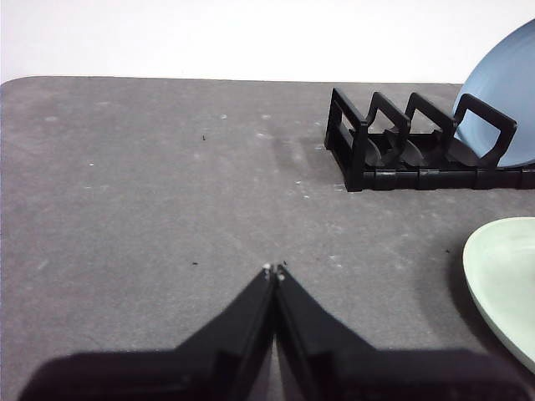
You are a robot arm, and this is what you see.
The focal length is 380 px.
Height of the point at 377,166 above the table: 2.2 cm.
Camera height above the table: 21.4 cm.
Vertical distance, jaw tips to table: 11.9 cm.
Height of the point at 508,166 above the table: 3.1 cm.
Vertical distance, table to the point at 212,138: 0.0 cm.
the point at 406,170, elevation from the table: 1.9 cm.
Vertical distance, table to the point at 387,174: 1.8 cm.
